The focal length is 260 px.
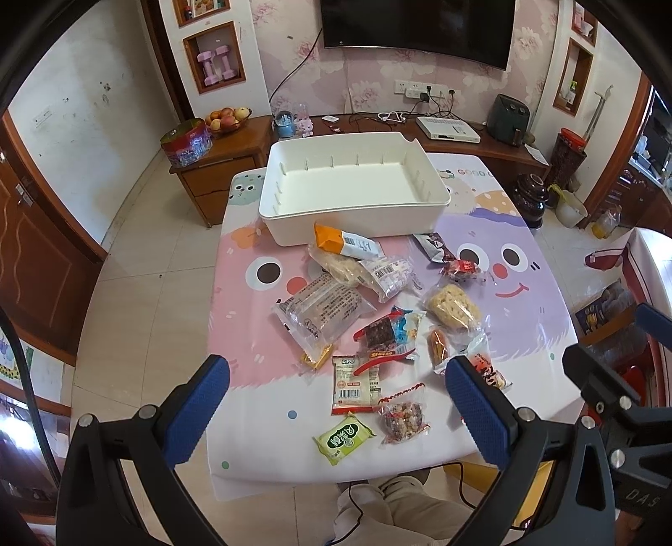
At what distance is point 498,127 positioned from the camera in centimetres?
111.7

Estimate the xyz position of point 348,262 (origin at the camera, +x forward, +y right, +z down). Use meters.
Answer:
(0.380, 0.022, -0.033)

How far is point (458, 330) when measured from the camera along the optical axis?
13.27 inches

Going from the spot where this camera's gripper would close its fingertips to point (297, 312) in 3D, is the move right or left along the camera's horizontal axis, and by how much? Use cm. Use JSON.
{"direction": "left", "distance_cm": 4.7}

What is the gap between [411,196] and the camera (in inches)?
19.51

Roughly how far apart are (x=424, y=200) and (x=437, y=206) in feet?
0.330

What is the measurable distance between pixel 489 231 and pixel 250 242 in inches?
18.48

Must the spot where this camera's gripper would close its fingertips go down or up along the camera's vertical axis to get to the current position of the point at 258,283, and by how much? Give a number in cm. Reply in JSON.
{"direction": "up", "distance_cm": 3.7}

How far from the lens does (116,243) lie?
4.837 feet

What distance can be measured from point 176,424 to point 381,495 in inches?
33.48

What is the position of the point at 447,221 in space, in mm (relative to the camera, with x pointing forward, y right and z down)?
(460, 221, -122)

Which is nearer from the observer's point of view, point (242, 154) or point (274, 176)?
point (274, 176)

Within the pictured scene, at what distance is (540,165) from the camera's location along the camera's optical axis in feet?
3.592

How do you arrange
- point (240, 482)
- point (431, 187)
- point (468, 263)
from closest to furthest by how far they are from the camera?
point (240, 482), point (468, 263), point (431, 187)

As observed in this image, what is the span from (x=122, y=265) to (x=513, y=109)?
2704 millimetres

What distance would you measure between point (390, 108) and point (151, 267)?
1.764m

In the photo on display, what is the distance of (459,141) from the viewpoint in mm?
1137

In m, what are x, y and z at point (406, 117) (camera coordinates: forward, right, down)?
(1.259, 0.429, -0.991)

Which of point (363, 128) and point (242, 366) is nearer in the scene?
point (242, 366)

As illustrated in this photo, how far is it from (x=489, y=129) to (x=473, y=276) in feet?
4.900

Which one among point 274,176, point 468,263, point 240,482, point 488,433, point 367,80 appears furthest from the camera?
point 367,80

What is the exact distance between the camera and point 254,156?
102.5 cm

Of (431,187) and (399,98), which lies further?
(399,98)

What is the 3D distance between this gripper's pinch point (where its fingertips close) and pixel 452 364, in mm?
60

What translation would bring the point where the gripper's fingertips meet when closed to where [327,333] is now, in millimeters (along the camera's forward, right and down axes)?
(195, -8, 27)

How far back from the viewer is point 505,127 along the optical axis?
3.516 feet

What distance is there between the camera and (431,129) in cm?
112.5
